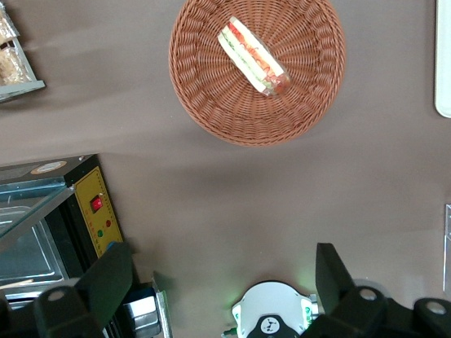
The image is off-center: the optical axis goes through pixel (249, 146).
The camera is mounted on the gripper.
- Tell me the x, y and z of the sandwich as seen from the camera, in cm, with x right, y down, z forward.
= (0.6, -13.3, 46.5)
